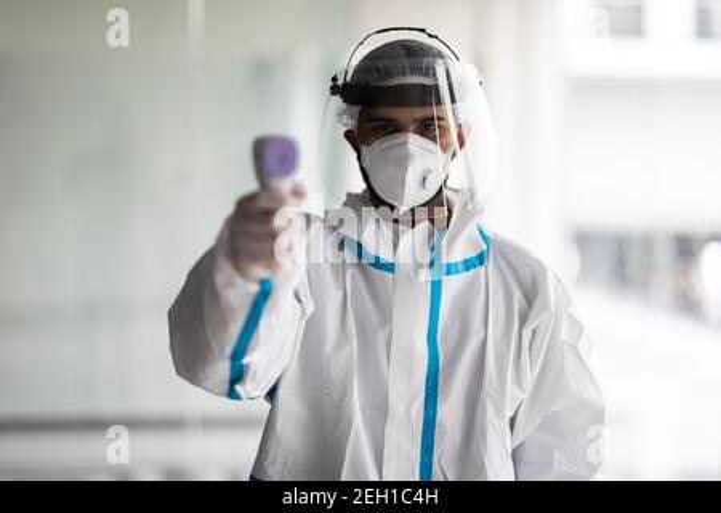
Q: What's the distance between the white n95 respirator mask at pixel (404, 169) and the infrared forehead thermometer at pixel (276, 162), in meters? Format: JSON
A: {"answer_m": 0.29}
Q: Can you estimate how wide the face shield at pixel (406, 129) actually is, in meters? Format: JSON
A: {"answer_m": 0.23}
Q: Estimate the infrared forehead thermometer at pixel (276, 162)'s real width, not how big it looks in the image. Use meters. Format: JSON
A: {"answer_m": 0.05}
